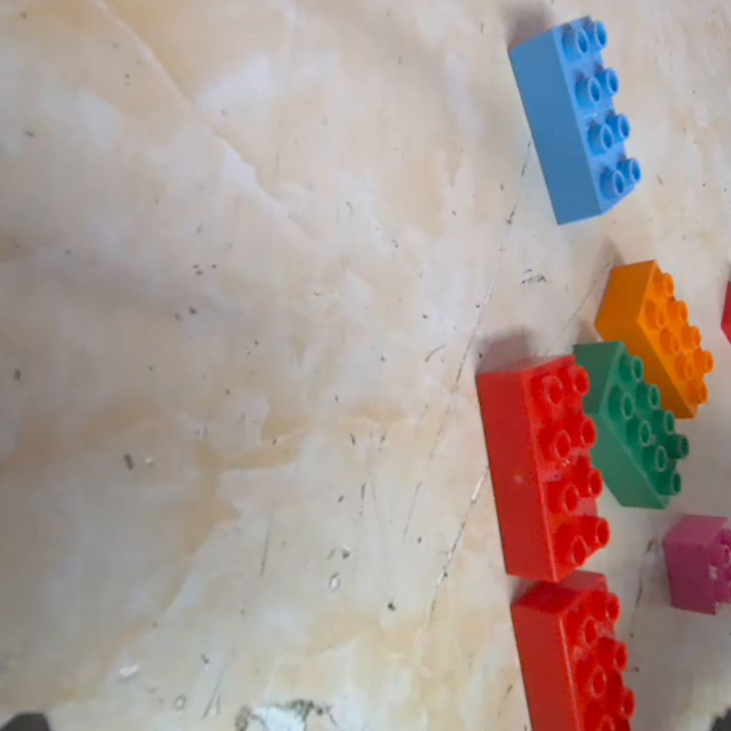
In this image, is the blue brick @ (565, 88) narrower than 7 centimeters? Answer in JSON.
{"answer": true}
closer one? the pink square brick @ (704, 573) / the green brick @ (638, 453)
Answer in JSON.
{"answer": "green brick"}
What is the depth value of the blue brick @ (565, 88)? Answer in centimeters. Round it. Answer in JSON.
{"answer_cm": 24}
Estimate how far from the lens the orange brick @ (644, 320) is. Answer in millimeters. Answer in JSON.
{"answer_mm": 266}
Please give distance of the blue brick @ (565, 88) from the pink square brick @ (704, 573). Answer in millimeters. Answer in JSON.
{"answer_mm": 204}
